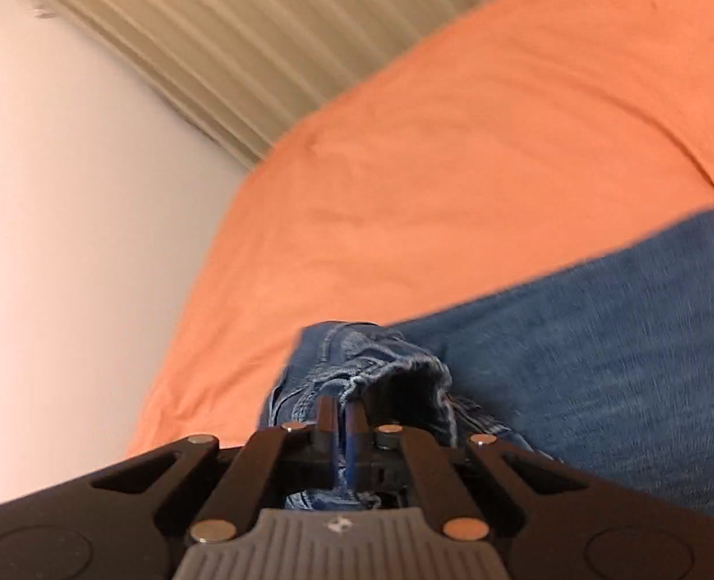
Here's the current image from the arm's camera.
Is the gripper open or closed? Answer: The gripper is closed, with its fingertips together around some denim.
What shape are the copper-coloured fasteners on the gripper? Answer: They are round.
Is the camera closer to pixel (300, 153) than to the spot located at (244, 26)? Reply YES or NO. Answer: YES.
For this image, is pixel (517, 132) less than 20 cm away from the camera? Reply YES or NO. Answer: NO.
Ranking pixel (220, 49) and pixel (519, 245) by distance from the camera, which comes out farther? Answer: pixel (220, 49)
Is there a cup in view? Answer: No, there is no cup in view.
Is pixel (544, 309) less than 20 cm out from the lens? Reply YES or NO. Answer: NO.
